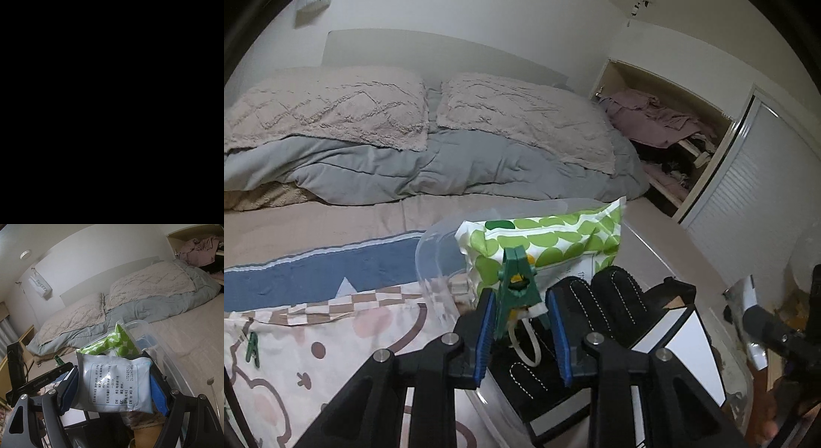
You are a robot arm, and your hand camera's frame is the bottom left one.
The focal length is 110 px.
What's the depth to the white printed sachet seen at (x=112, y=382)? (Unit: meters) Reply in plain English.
Estimated at 0.096m.
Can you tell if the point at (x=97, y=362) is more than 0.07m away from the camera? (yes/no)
Yes
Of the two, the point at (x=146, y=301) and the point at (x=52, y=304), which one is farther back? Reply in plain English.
The point at (x=52, y=304) is further away.
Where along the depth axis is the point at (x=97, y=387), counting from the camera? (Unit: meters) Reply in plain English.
Approximately 0.093m.
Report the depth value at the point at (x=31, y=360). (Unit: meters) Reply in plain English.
Approximately 0.915m.
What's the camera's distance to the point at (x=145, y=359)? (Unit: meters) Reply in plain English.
The depth is 0.116m.
